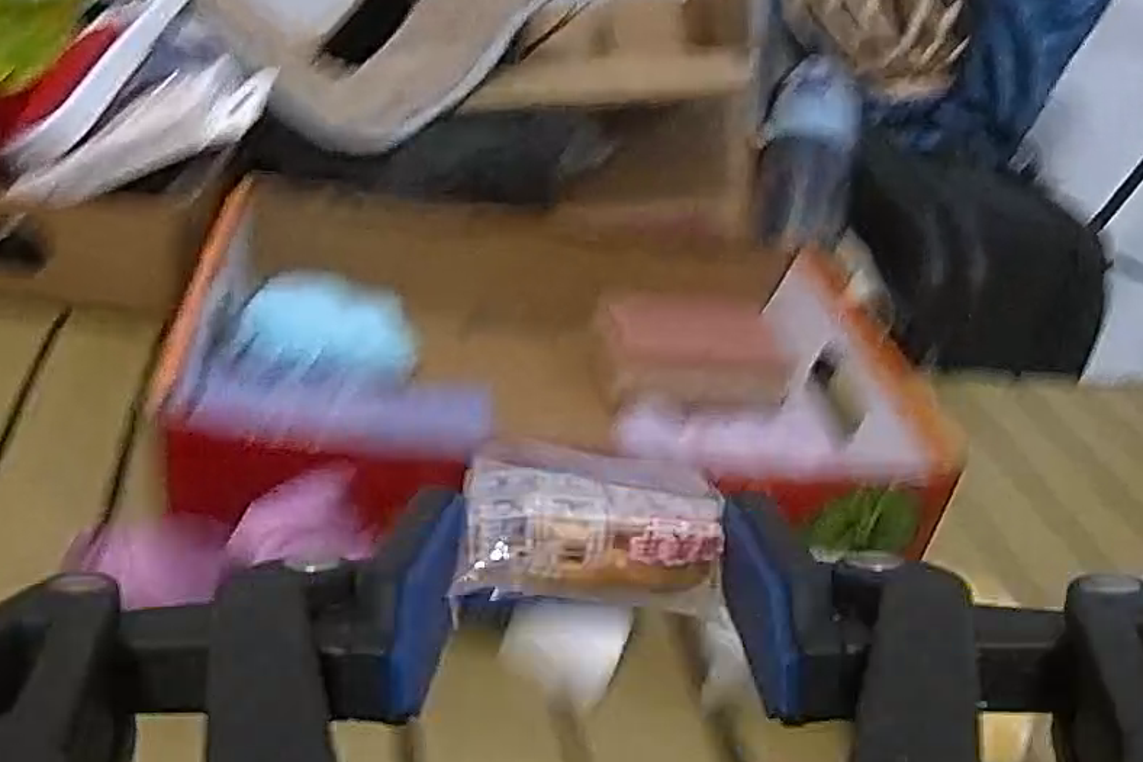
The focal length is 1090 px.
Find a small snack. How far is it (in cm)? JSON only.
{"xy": [704, 354], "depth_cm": 57.4}
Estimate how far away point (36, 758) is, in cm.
6.2
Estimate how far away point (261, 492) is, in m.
0.38
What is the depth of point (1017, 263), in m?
0.89
